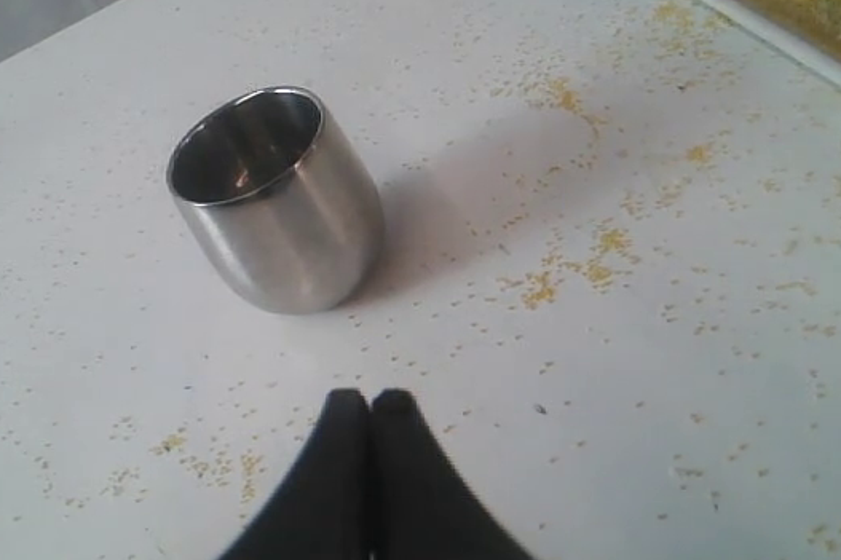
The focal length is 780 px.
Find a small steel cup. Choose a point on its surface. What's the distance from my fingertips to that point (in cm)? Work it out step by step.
Where the fingertips would meet: pixel (369, 447), depth ≈ 12.0 cm
Small steel cup: pixel (273, 192), depth ≈ 27.8 cm
Ahead = object depth - fingertip depth = 27.8 - 12.0 = 15.8 cm
Right of the fingertips ≈ -3.2 cm
Down from the fingertips ≈ -4.8 cm
Straight-line distance = sqrt(ahead^2 + right^2 + down^2) = sqrt(15.8^2 + (-3.2)^2 + (-4.8)^2) = 16.8 cm
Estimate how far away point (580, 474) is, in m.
0.241
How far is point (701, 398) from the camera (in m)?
0.245
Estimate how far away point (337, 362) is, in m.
0.307
